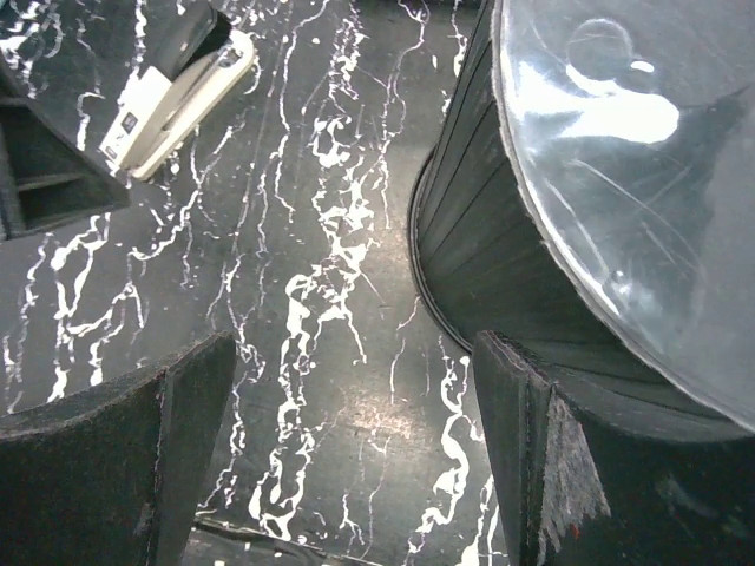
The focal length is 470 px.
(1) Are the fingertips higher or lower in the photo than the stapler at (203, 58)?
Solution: lower
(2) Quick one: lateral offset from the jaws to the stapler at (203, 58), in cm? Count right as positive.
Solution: -12.3
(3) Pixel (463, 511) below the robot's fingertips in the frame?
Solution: yes
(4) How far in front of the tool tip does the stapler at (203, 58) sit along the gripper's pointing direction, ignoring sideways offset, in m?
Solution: 0.284
